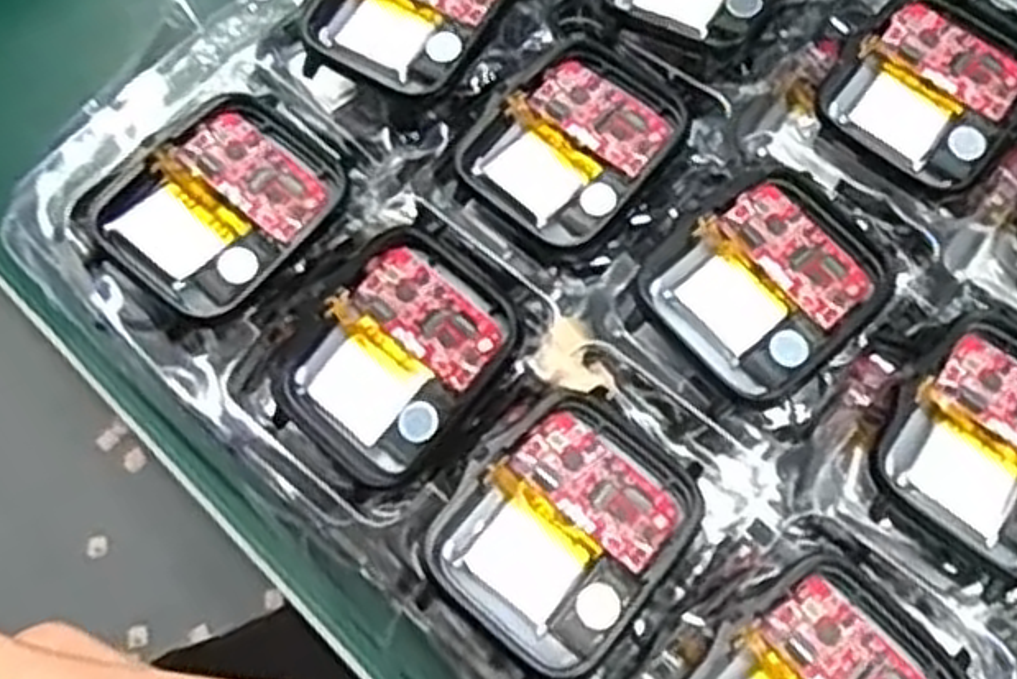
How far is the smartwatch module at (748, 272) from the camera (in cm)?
21.1
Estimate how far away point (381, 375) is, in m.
0.204
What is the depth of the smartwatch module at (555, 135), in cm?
22.9
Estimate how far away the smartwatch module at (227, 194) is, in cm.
21.8
